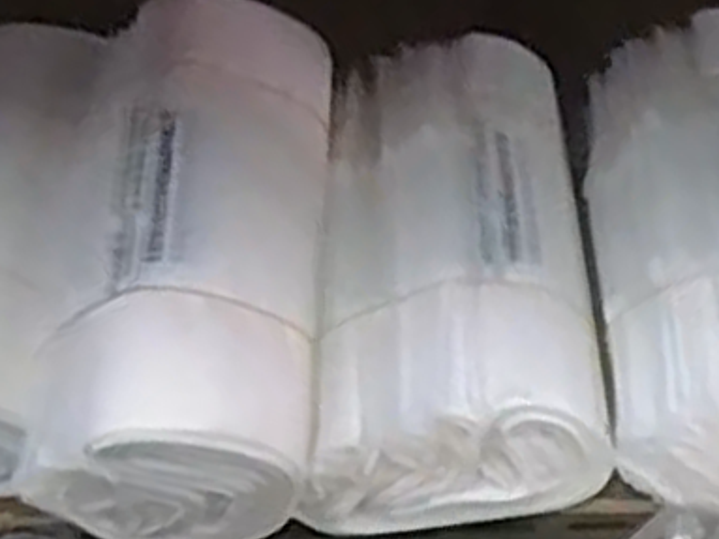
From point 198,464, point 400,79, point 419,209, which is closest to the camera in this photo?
point 198,464

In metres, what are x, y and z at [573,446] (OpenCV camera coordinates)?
(0.096, 0.080, 0.607)

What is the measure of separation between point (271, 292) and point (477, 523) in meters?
0.148

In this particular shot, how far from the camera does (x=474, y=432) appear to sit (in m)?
0.594

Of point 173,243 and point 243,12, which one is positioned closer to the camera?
point 173,243

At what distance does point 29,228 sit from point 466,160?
0.212 metres

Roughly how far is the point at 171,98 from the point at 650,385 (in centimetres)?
26.0

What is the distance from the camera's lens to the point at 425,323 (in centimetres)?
61.4

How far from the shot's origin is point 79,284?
2.017 ft

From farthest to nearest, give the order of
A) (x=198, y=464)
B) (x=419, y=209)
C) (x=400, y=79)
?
(x=400, y=79) > (x=419, y=209) > (x=198, y=464)

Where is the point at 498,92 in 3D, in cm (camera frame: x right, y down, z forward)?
(7.4, -9.4, 71.7)

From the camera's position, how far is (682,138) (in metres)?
0.659

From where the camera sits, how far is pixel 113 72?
0.695 metres

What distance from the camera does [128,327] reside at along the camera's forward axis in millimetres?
605

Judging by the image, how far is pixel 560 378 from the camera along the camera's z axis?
598 millimetres

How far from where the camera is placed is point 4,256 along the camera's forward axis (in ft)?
2.213

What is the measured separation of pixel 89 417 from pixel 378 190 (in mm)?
180

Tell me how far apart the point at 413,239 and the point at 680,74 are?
17.0cm

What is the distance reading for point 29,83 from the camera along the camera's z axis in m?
0.754

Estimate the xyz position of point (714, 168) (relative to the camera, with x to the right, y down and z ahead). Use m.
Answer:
(0.169, -0.049, 0.636)

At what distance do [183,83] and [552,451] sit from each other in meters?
0.244

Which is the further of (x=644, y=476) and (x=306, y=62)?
(x=306, y=62)
